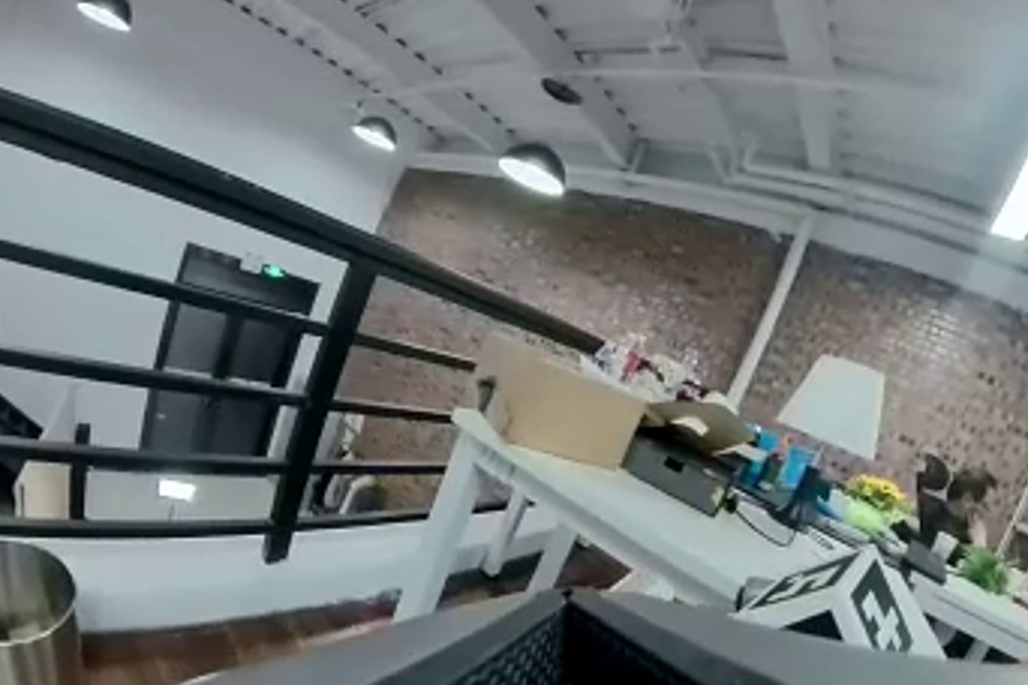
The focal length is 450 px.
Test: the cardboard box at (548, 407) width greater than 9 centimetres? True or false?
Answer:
True.
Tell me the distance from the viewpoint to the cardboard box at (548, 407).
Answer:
27.1 inches from the camera.
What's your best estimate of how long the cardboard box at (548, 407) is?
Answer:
Roughly 11.2 inches at its longest.
